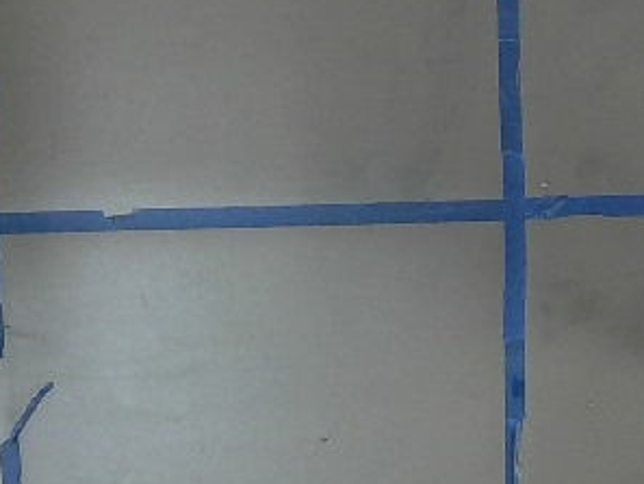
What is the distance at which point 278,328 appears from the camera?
0.483 meters

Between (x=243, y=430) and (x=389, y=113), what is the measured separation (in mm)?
166

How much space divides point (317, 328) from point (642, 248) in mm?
158

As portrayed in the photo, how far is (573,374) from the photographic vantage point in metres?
0.469

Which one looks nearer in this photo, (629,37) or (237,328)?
(629,37)

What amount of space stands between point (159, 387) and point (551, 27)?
249mm

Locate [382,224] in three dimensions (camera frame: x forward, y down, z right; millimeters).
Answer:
(470, -8, 28)

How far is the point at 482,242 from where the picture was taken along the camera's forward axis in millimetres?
465

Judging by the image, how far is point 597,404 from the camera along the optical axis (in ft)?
1.541

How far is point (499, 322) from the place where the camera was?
47.0 centimetres

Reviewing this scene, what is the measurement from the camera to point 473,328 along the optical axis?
472 millimetres

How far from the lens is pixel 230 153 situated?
474 millimetres

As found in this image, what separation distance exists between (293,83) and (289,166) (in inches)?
1.47

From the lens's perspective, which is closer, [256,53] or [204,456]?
[256,53]

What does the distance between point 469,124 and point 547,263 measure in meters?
0.074

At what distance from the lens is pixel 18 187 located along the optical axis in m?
0.488

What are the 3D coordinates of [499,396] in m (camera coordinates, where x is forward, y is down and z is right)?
(0.475, 0.074, 0.085)

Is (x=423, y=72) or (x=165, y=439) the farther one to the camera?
(x=165, y=439)

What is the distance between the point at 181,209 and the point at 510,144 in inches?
6.09

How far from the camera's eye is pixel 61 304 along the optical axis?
0.494 m

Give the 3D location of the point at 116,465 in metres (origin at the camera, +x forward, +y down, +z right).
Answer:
(0.502, 0.108, -0.098)
